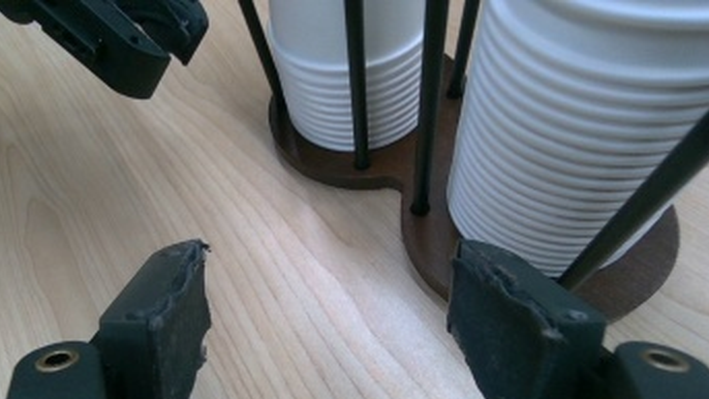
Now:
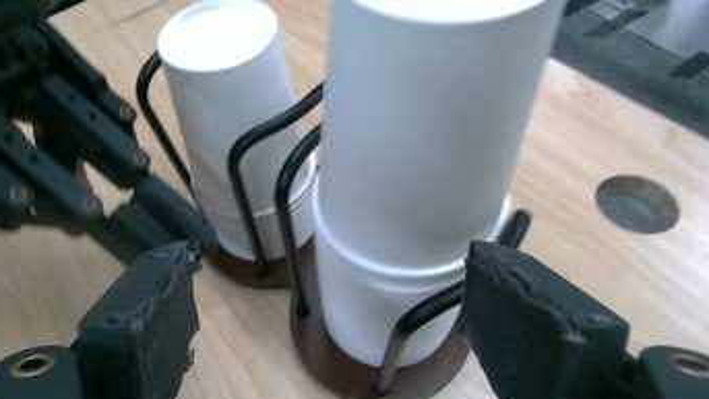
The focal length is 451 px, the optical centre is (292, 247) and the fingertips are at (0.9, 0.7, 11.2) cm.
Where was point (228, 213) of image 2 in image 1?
[326, 66]
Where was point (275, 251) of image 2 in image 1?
[387, 132]
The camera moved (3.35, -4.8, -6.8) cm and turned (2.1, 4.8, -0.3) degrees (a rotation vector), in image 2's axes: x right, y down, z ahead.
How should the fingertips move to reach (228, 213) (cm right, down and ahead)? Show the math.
Same point in image 1: (326, 66)
Lens distortion: small
With the camera's turn undone = (326, 66) rotated by (-2.1, -4.8, 0.3) degrees = (289, 85)
Parallax in y = 85 - 213 = -128 px
Pixels from centre = 85 - 247 = -162 px
Depth = (focal length * move down - pixels from centre * move ahead) / parallax = (451 * (-4.8) - (-162) * (-6.8)) / (-128) = (-2164.8 - 1101.6) / (-128) = -3266.4 / (-128) = 25.5 cm
Right of the camera = (x - centre x) * depth / focal length = (228 - 292) * 25.5 / 451 = -3.6 cm
Down from the camera = (y - centre y) * depth / focal length = (213 - 247) * 25.5 / 451 = -1.9 cm
Offset = (right, down, depth) - fingertips = (-3.6, -1.9, 25.5) - (0.9, 0.7, 11.2) = (-4.5, -2.6, 14.3) cm
Would closing now pinch that exact spot? no
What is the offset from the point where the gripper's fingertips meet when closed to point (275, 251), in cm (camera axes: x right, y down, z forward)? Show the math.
Same point in image 1: (387, 132)
Lens distortion: small
With the camera's turn undone = (387, 132) rotated by (-2.1, -4.8, 0.3) degrees = (348, 151)
Parallax in y = 151 - 251 = -100 px
Pixels from centre = 151 - 247 = -96 px
Depth = (focal length * move down - pixels from centre * move ahead) / parallax = (451 * (-4.8) - (-96) * (-6.8)) / (-100) = (-2164.8 - 652.8) / (-100) = -2817.6 / (-100) = 28.2 cm
Right of the camera = (x - centre x) * depth / focal length = (275 - 292) * 28.2 / 451 = -1.1 cm
Down from the camera = (y - centre y) * depth / focal length = (251 - 247) * 28.2 / 451 = 0.3 cm
Offset = (right, down, depth) - fingertips = (-1.1, 0.3, 28.2) - (0.9, 0.7, 11.2) = (-2.0, -0.4, 17.0) cm
Would closing now pinch that exact spot? no
